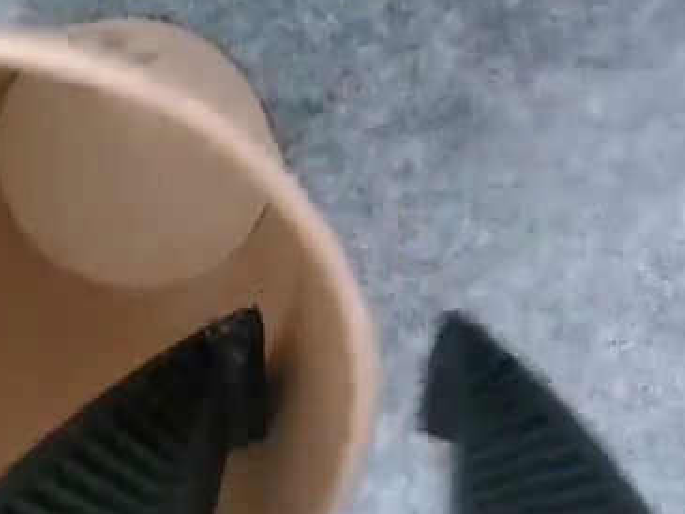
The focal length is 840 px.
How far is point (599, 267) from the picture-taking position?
0.179 m

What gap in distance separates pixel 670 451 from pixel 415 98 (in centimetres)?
10.2

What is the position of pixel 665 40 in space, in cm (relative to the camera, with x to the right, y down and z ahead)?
(6.2, -4.1, 16.1)

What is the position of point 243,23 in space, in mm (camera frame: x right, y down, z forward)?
(-19, -44, 155)

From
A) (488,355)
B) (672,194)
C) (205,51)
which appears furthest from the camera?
(672,194)

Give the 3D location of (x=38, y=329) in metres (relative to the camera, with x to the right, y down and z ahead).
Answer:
(-0.056, 0.013, 0.158)

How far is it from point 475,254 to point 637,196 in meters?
0.034

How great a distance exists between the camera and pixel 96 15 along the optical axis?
15.4 cm

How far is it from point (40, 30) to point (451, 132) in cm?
8.0

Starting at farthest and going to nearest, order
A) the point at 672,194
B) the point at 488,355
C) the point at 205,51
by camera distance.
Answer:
the point at 672,194 → the point at 205,51 → the point at 488,355

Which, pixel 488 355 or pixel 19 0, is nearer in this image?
pixel 488 355

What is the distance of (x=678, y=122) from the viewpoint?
6.60 inches

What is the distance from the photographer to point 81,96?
0.159 meters

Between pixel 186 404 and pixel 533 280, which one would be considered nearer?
pixel 186 404

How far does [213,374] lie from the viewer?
0.370ft

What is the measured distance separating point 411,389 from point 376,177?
49 mm

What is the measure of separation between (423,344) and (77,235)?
75 mm

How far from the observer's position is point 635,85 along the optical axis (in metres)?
0.164

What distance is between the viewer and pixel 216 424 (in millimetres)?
108

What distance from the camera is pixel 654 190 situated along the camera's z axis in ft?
0.567

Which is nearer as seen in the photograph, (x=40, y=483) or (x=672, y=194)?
(x=40, y=483)

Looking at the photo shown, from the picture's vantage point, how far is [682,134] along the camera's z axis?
0.169 meters

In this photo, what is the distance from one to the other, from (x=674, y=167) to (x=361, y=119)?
6.4 cm
